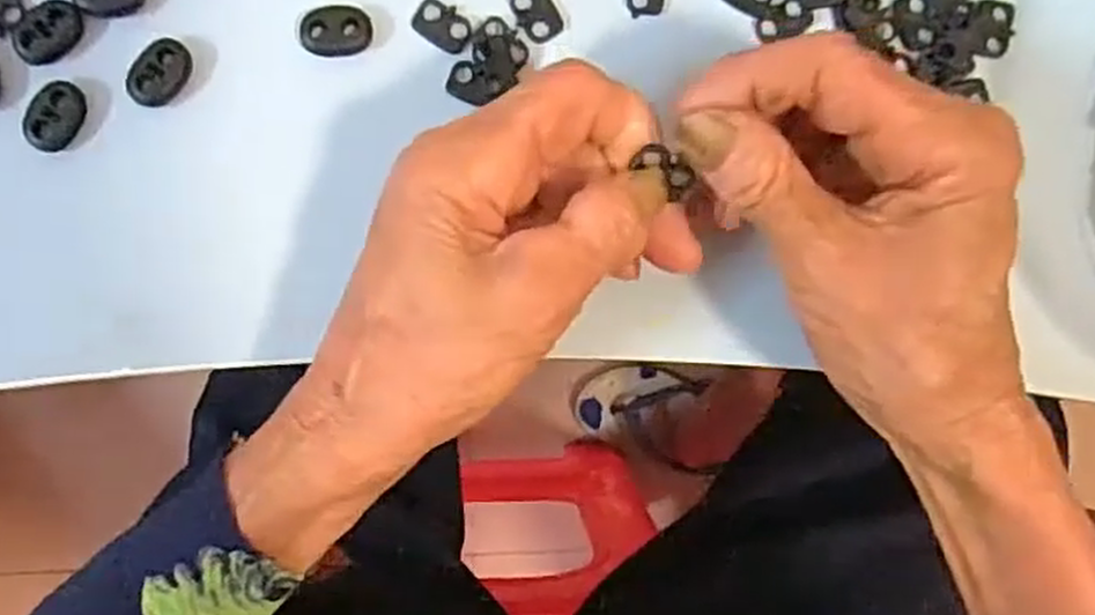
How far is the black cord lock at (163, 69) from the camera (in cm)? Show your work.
Opposite edges: (159, 39), (159, 108)
Real span ≈ 2.1 cm
Apparent span = 108 - 39 = 69 px
Focal length ≈ 910 px
Depth = focal length · real span / apparent span = 910 · 2.1 / 69 = 27.7 cm
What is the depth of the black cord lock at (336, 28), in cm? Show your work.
Opposite edges: (297, 31), (374, 31)
Real span ≈ 2.4 cm
Apparent span = 374 - 297 = 77 px
Depth = focal length · real span / apparent span = 910 · 2.4 / 77 = 28.4 cm
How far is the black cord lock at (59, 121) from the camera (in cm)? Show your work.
Opposite edges: (54, 80), (54, 153)
Real span ≈ 2.2 cm
Apparent span = 153 - 80 = 73 px
Depth = focal length · real span / apparent span = 910 · 2.2 / 73 = 27.4 cm
